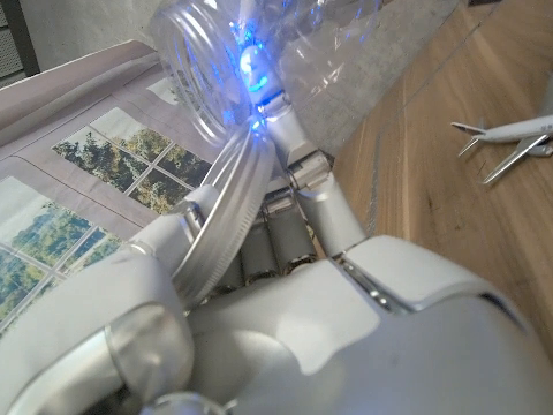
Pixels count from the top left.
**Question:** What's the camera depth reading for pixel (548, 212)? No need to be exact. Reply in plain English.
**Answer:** Its depth is about 25 centimetres.

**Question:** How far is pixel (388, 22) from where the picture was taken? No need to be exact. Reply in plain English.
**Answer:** Roughly 76 centimetres from the viewpoint.

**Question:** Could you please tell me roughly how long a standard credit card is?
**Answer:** About 8.6 centimetres

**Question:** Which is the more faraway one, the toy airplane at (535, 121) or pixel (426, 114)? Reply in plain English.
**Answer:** The more distant is pixel (426, 114).

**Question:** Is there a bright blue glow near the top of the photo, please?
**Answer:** Yes, there is a bright blue glow near the top.

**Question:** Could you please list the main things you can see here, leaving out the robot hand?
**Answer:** Model airplane, clear plastic container, silvery lid, window picture, wooden surface

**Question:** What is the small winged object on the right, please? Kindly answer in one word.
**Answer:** Airplane

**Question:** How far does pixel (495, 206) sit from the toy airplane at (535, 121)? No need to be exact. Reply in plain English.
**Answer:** 8 centimetres or so.

